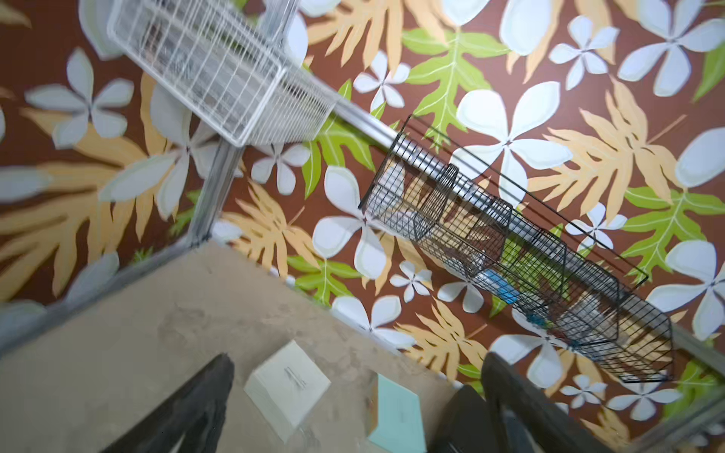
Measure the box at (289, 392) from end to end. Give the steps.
Physical size: about 9.1 cm
Endpoints: (263, 362), (308, 413)
Size in pixels = sqrt((308 - 263)^2 + (413 - 362)^2) = 68 px
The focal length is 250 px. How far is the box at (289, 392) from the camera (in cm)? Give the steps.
Distance = focal length * physical size / size in pixels = 250 * 9.1 / 68 = 33.5 cm
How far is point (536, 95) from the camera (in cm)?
44.3
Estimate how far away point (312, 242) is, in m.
0.605
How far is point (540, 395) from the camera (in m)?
0.071
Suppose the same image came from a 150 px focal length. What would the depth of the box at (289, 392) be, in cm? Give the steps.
Distance = focal length * physical size / size in pixels = 150 * 9.1 / 68 = 20.1 cm
